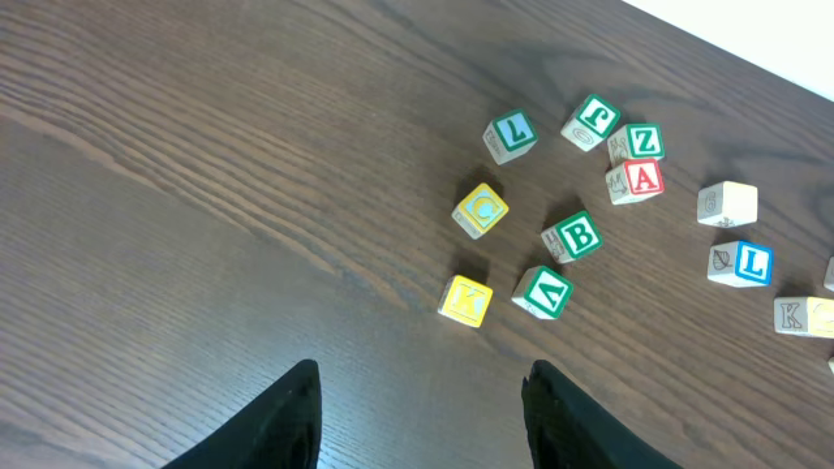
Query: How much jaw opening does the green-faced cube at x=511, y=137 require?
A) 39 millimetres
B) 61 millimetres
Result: A) 39 millimetres
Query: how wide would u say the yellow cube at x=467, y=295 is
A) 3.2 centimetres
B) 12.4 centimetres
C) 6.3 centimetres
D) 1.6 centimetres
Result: A) 3.2 centimetres
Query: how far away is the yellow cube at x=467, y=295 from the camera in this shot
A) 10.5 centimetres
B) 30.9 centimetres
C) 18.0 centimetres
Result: B) 30.9 centimetres
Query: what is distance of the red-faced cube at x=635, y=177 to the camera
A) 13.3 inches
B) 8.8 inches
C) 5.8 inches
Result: A) 13.3 inches
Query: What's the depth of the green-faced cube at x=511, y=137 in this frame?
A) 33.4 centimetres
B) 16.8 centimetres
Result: A) 33.4 centimetres
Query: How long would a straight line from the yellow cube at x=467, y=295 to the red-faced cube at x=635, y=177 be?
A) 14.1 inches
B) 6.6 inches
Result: B) 6.6 inches
